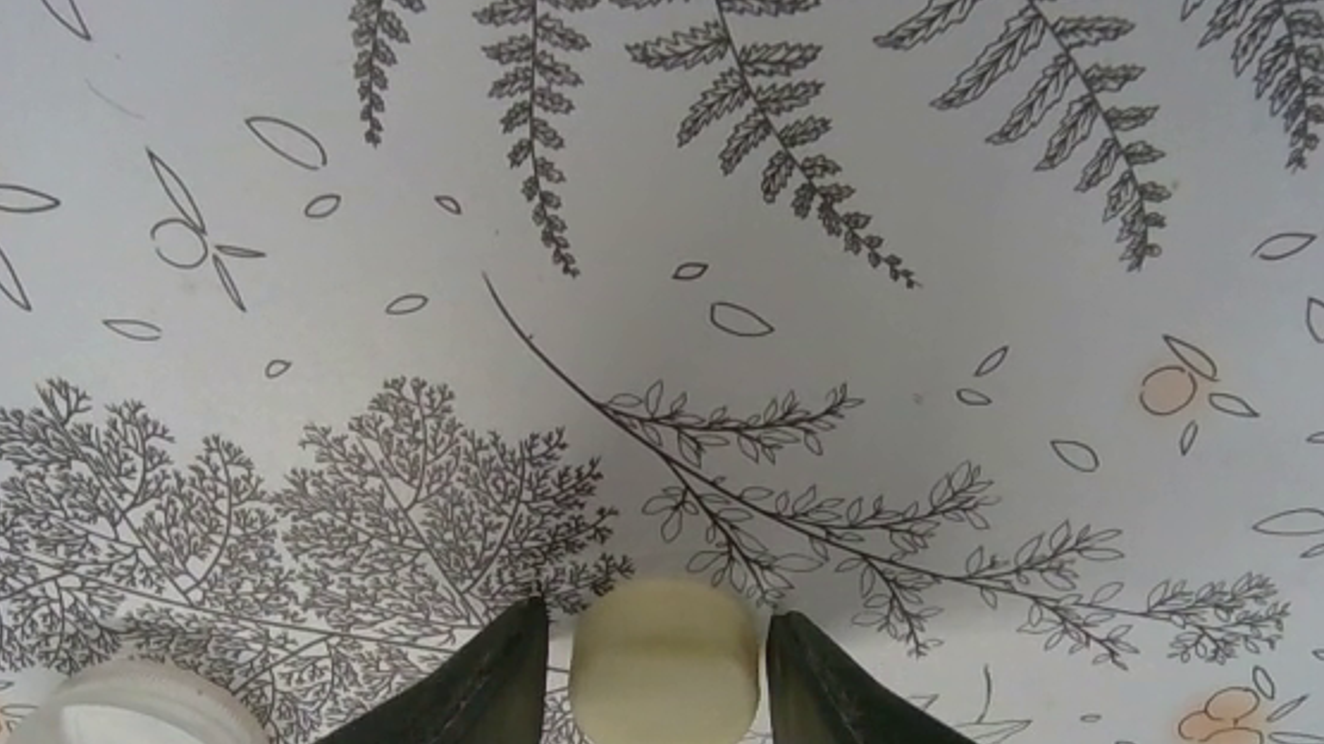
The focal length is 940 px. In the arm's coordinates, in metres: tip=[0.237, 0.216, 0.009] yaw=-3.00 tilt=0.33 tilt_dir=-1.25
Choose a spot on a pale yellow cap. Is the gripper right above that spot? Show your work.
Pale yellow cap: pixel (664, 659)
Where the gripper would land: (654, 627)
Offset right in the picture: about 0.002 m
Offset up in the picture: about 0.000 m
Picture right, in the arm's axes = (cos(yaw), sin(yaw)) = (cos(-3.00), sin(-3.00)) = (-0.990, -0.141)
Picture up, in the arm's axes = (-sin(yaw), cos(yaw)) = (0.141, -0.990)
Move = offset right * picture right + offset up * picture up = 0.002 * (-0.990, -0.141) + 0.000 * (0.141, -0.990) = (-0.002, 0.000) m
New position = tip + move = (0.237, 0.216) + (-0.002, 0.000) = (0.235, 0.216) m
Distance to move = sqrt((-0.002)^2 + 0.000^2) = 0.002 m
Lined up (within 0.02 m)? 0.002 < 0.02, so yes
